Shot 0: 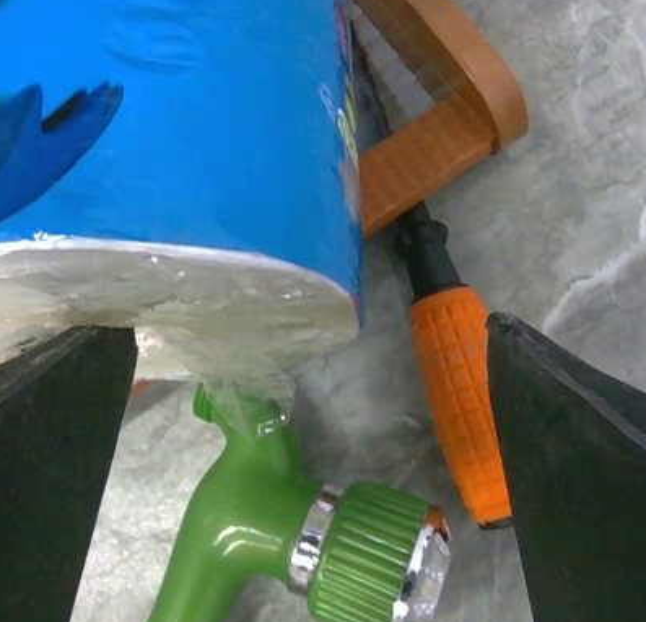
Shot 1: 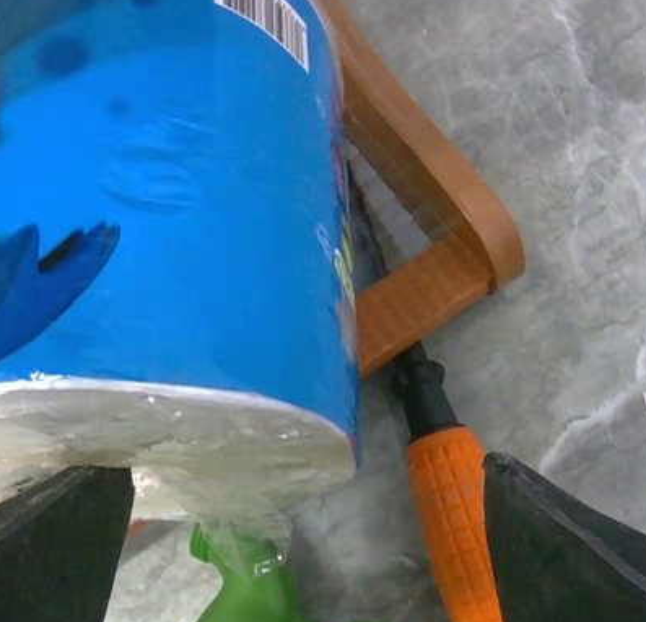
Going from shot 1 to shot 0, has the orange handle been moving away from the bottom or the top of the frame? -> the bottom
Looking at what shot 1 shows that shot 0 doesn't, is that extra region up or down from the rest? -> up
